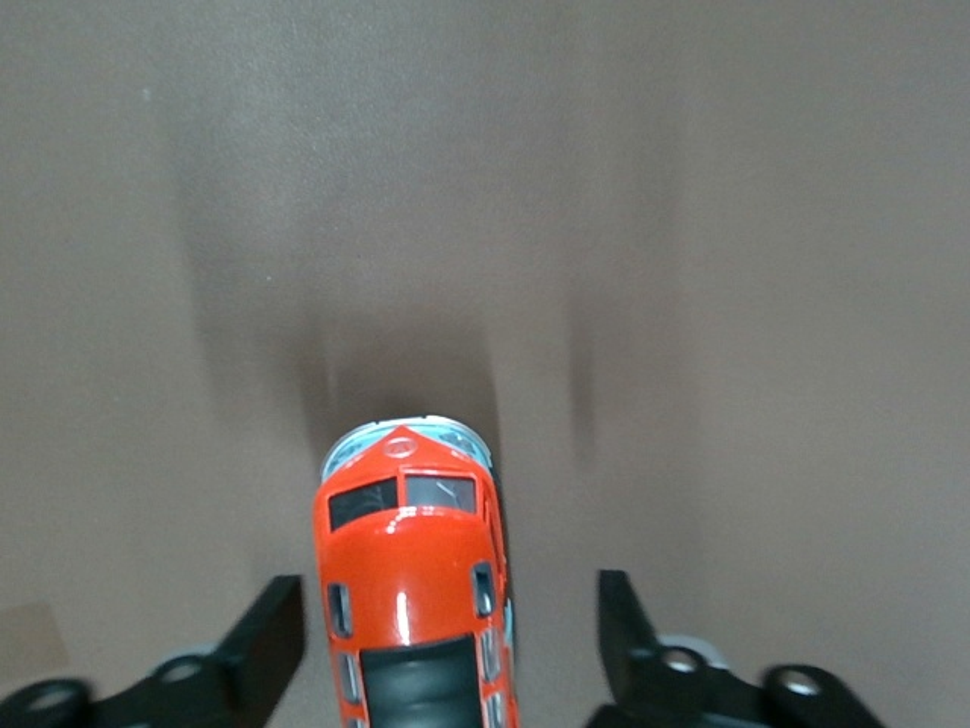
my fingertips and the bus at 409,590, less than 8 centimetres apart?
yes
